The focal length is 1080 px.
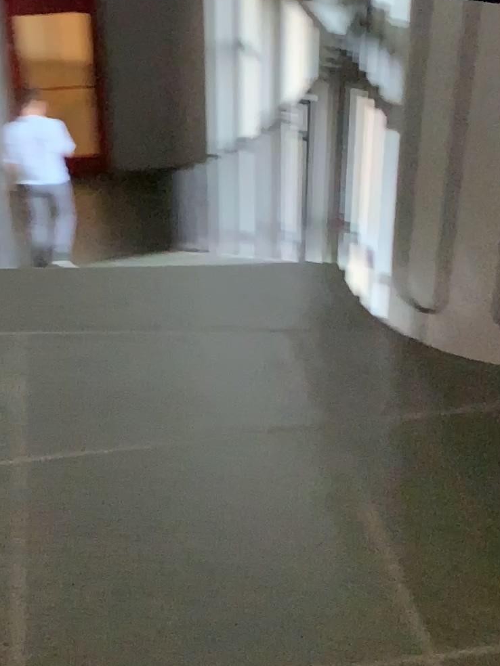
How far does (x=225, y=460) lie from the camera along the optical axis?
2.43 m

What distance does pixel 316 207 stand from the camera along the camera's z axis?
15.5 ft

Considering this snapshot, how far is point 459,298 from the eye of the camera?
3.14m

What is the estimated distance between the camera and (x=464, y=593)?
2092mm

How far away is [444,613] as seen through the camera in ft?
6.73

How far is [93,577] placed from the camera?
2.12 meters

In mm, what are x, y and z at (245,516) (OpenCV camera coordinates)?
(-10, 381, 2277)

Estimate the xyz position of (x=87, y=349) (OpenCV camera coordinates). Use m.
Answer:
(-0.42, 0.04, 2.81)

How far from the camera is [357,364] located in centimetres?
276

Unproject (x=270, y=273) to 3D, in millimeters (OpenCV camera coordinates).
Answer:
(60, -173, 3120)

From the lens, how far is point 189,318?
2928 mm

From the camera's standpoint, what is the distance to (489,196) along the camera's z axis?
3.26m
